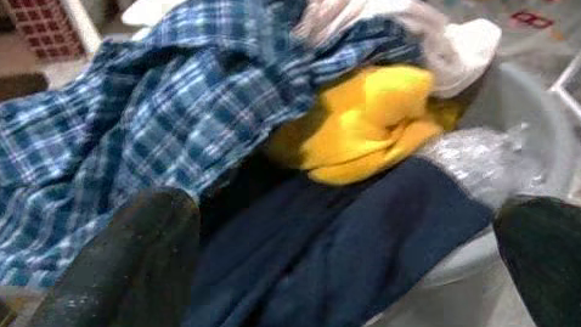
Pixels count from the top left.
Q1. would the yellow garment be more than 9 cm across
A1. no

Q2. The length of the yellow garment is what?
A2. about 11.9 cm

